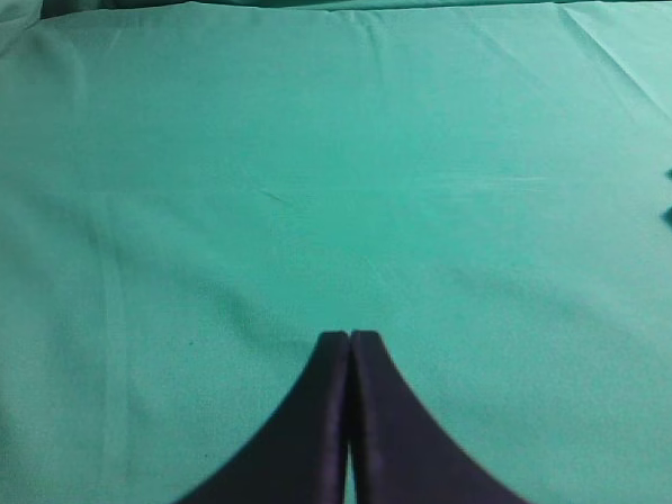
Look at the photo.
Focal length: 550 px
In the real scene, the spot at (252, 169) and the spot at (90, 105) are separated by 7.1in, point to point.
The distance between the camera and the spot at (252, 169) comes out to 15.9in.
The range offset of the spot at (249, 136) beyond the spot at (514, 380) is 6.6in.
